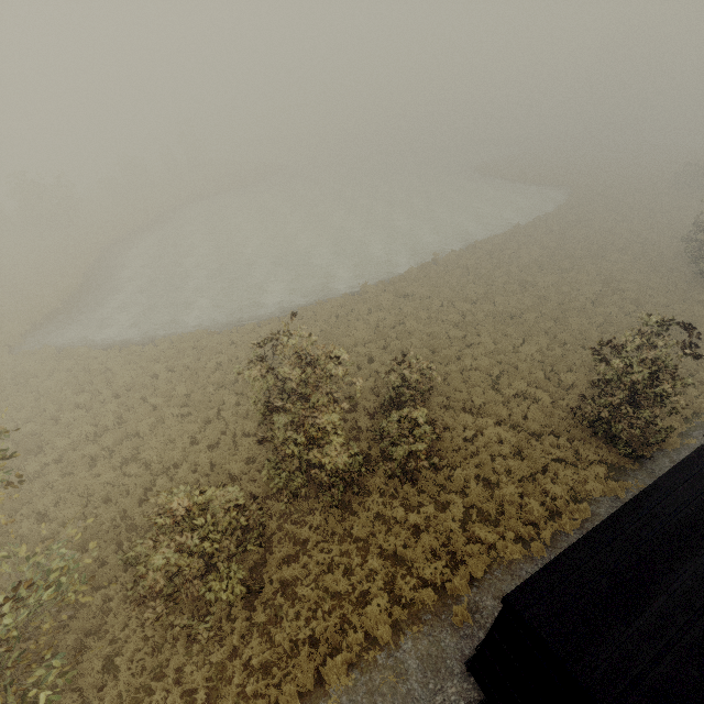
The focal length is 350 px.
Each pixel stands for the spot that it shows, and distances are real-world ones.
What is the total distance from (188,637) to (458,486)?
28.4 feet

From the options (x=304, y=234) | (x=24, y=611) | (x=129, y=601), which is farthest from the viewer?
(x=304, y=234)

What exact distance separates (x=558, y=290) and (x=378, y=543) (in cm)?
1903

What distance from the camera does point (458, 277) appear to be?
2452 cm

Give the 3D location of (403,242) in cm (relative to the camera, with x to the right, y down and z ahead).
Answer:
(464, -993, 3192)

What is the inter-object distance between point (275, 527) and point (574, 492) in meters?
9.80

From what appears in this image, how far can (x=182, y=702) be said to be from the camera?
315 inches

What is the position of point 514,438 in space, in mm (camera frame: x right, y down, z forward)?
(5902, 3141, 12805)

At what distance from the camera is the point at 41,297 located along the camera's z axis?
24.8 metres

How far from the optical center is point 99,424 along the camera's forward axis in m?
15.1

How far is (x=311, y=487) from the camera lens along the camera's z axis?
11.9 m

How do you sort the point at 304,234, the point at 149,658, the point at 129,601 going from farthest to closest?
the point at 304,234, the point at 129,601, the point at 149,658

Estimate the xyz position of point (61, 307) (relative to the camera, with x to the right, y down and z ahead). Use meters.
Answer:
(-19.97, -3.06, 24.16)

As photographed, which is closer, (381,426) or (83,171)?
(381,426)

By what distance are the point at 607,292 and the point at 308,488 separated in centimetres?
2107

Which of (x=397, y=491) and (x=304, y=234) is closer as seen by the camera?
(x=397, y=491)

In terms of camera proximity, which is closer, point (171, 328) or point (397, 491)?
point (397, 491)
